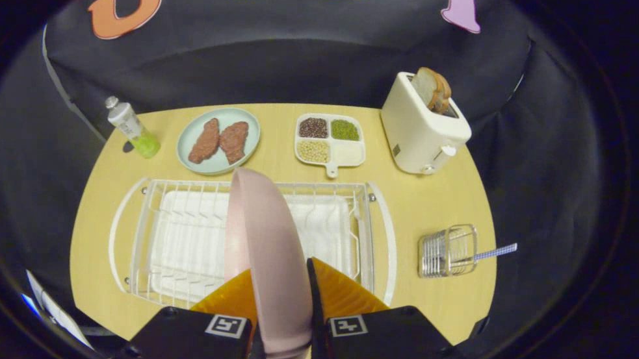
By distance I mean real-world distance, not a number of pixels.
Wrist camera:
| Euclidean the spot at pixel (199,198)–the spot at pixel (254,86) | 40.0 cm. |
| the spot at pixel (242,158) observed depth | 42.6 cm. |
| d_depth(the spot at pixel (132,147), the spot at pixel (199,198)) | 6.5 cm. |
| deeper object, the spot at pixel (254,86) vs the spot at pixel (344,160) | The spot at pixel (254,86). |
| the spot at pixel (240,74) z-depth | 48.9 cm. |
| distance from camera to the spot at pixel (190,81) | 47.0 cm. |
